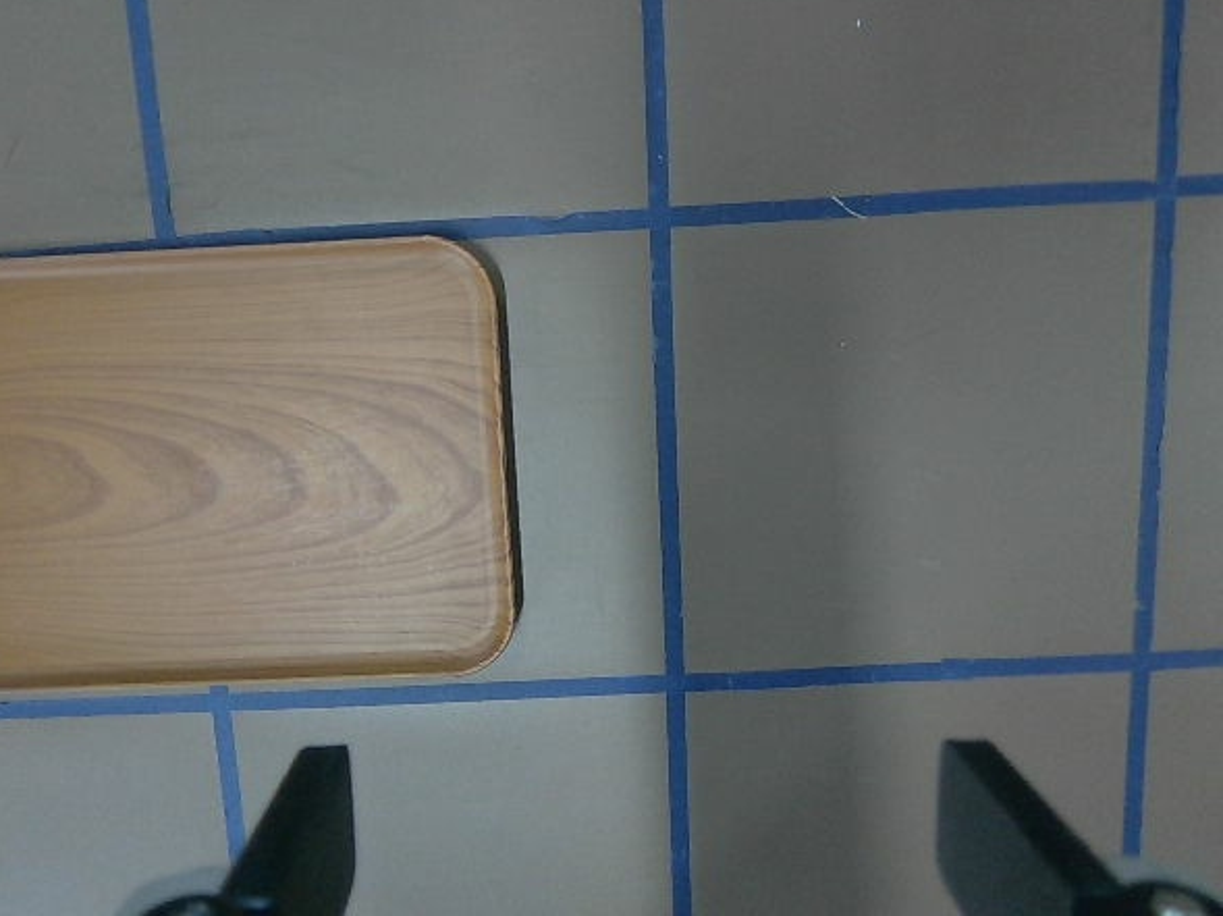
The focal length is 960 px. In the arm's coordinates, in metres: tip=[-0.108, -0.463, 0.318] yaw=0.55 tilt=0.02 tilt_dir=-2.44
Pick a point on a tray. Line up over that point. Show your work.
Tray: at (196, 460)
Spot straight below the gripper: (604, 458)
Offset right in the picture ≈ -0.208 m
Offset up in the picture ≈ 0.003 m
Picture right, in the arm's axes = (cos(yaw), sin(yaw)) = (cos(0.55), sin(0.55)) = (0.853, 0.523)
Picture up, in the arm's axes = (-sin(yaw), cos(yaw)) = (-0.523, 0.853)
Move = offset right · picture right + offset up · picture up = -0.208 · (0.853, 0.523) + 0.003 · (-0.523, 0.853) = (-0.179, -0.106) m
New position = tip + move = (-0.108, -0.463) + (-0.179, -0.106) = (-0.287, -0.569) m
Length of the move = √((-0.179)² + (-0.106)²) = 0.208 m
Already lined up (within 0.02 m)? 0.208 ≥ 0.02, so no
